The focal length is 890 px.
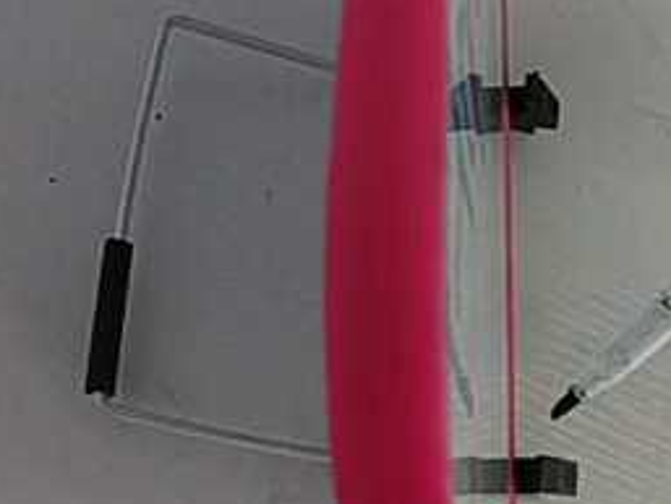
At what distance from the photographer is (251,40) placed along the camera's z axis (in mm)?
362

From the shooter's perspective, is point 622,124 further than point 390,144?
Yes

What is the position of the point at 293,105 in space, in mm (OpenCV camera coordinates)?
(-17, -59, 359)

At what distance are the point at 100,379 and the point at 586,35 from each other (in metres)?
0.276

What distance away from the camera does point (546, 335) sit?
350 millimetres

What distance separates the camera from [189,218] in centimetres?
33.2

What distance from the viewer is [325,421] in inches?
12.48

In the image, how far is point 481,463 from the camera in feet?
1.061

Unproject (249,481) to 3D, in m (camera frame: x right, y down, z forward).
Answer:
(-0.031, 0.080, 0.303)

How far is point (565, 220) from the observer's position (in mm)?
371

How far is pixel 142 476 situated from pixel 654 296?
223mm

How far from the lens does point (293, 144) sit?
352mm

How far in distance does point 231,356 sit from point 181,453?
0.130ft

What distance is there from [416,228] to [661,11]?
0.435 meters

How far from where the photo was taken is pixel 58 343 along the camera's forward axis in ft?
0.996

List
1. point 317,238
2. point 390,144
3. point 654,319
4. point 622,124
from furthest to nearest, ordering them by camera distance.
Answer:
point 622,124, point 317,238, point 654,319, point 390,144

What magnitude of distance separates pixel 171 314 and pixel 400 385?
0.277m

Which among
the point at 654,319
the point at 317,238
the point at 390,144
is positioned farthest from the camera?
the point at 317,238

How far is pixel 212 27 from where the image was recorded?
0.359 meters

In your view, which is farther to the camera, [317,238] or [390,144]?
[317,238]

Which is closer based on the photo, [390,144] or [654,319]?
[390,144]

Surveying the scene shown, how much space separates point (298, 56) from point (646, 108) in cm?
17.0

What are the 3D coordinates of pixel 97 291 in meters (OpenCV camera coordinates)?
(-0.083, 0.015, 0.307)
